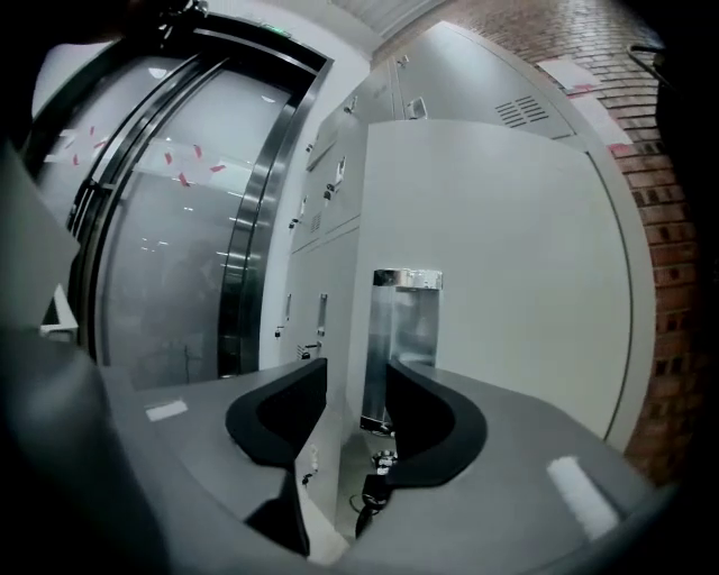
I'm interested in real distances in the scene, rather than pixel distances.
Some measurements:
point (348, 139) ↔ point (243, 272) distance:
738 millimetres
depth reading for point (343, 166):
491 millimetres
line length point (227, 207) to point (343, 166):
681 millimetres
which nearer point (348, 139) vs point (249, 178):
Point (348, 139)
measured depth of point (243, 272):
731 millimetres
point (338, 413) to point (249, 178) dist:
1156 millimetres
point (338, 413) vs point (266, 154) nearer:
Point (338, 413)
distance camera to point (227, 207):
717 millimetres
